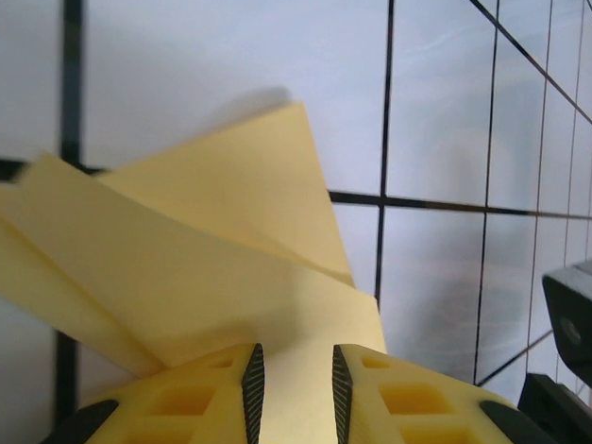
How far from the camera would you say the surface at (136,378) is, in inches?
Estimated at 3.0 inches.
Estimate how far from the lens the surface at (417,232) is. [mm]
Looks like 155 millimetres.
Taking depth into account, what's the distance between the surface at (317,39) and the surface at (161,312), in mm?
I'd say 86 millimetres.
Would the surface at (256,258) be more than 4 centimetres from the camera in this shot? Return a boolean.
True
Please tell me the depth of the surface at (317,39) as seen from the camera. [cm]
Its depth is about 10.9 centimetres.
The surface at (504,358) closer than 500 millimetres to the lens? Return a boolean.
True
